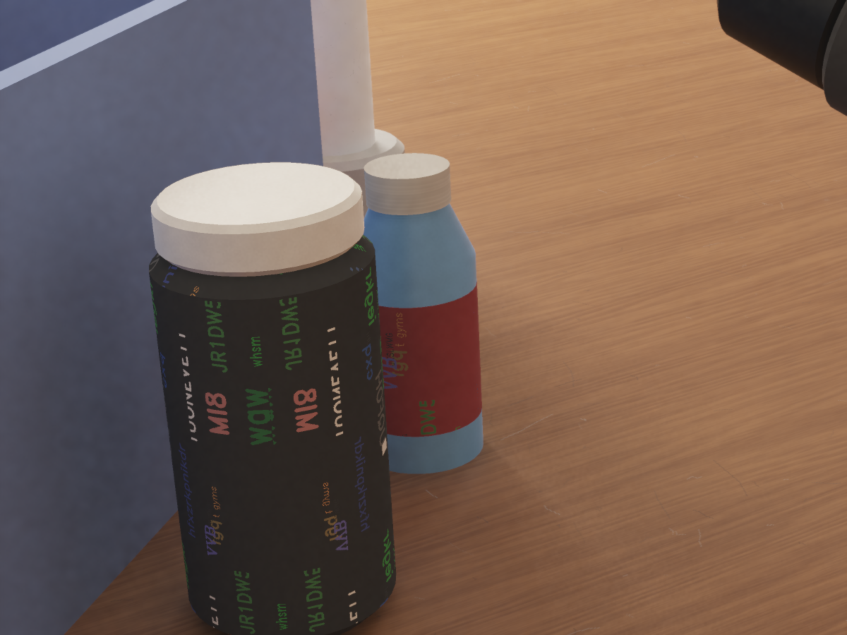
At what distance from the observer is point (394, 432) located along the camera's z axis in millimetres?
590

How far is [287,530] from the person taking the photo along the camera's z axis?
1.555 feet

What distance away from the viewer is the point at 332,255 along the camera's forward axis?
45.4cm

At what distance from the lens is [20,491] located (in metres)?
0.478

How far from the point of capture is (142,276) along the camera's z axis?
0.540m

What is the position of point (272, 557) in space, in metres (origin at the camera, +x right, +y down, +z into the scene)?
(-0.044, 0.070, 0.477)

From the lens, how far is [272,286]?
448 millimetres

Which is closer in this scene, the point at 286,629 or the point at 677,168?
the point at 286,629

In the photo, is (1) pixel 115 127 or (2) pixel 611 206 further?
(2) pixel 611 206

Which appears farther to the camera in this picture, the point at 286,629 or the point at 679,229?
the point at 679,229

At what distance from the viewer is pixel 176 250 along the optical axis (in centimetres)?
45.2

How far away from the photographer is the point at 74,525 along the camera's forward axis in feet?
1.671

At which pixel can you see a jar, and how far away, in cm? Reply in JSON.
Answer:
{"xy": [274, 397], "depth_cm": 45.8}

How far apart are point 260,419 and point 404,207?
12.9cm

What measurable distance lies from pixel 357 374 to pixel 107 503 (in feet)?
0.363

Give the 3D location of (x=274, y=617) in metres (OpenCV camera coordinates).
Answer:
(-0.044, 0.088, 0.485)

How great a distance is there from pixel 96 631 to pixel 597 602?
0.511ft

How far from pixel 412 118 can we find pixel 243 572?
0.592 metres
